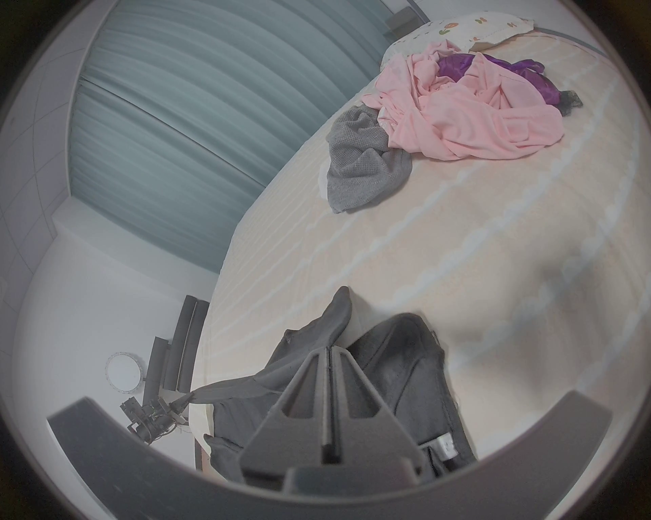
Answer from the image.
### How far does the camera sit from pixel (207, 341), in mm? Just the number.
654

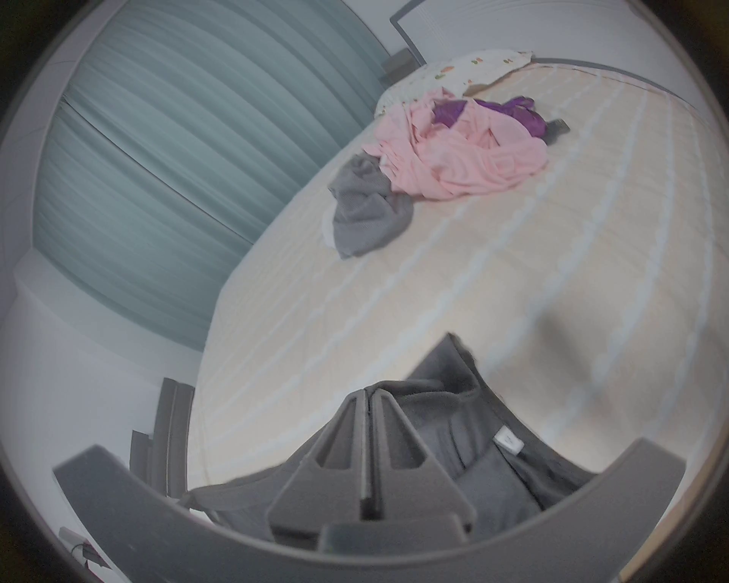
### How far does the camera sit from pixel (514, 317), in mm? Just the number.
152

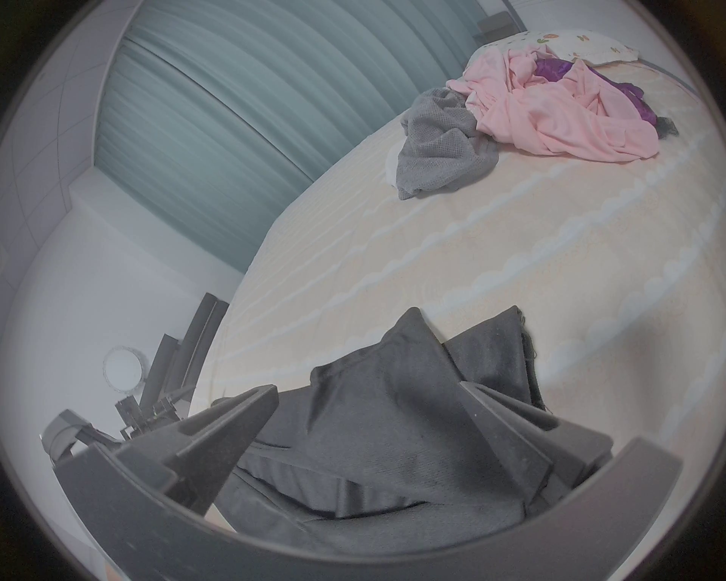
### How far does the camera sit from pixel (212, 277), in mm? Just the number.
2082

